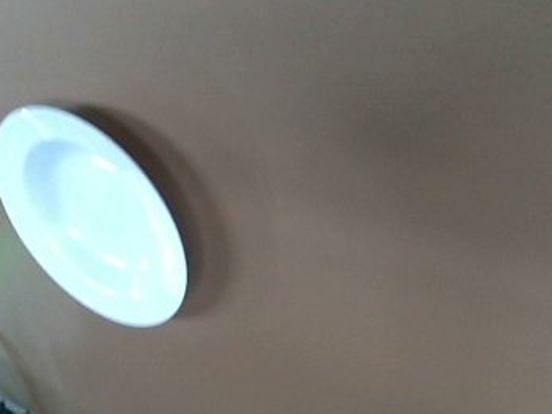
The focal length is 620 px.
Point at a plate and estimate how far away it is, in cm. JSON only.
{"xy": [88, 213], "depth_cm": 58.2}
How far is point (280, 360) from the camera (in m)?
0.57
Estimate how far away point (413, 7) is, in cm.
33.4
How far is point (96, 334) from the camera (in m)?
0.73
